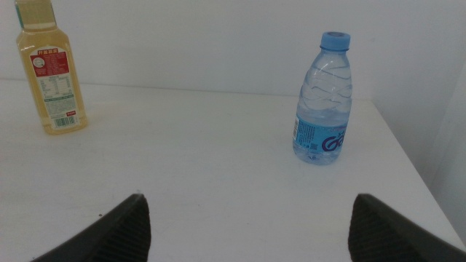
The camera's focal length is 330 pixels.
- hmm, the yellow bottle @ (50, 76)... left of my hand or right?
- left
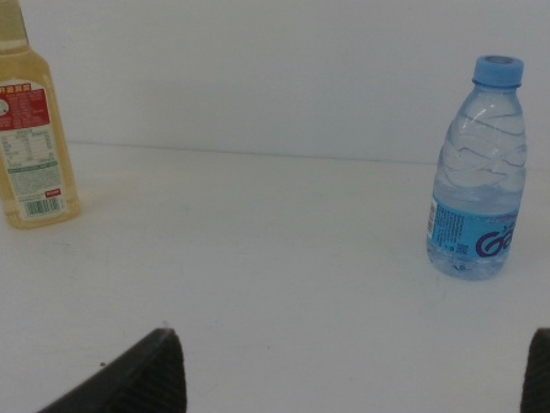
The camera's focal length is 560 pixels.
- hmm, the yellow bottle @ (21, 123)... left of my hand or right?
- left
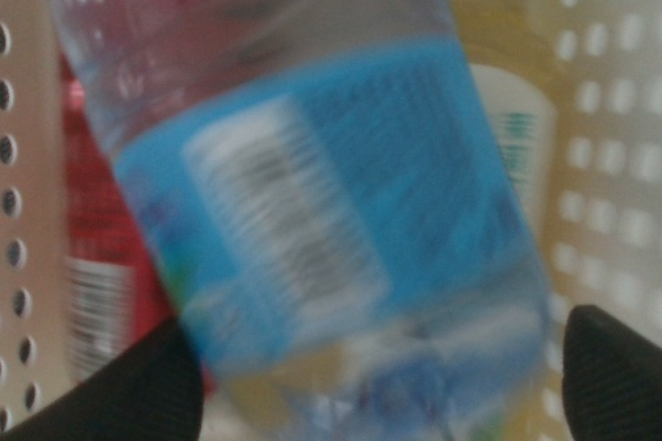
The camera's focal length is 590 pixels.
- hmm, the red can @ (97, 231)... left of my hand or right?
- left
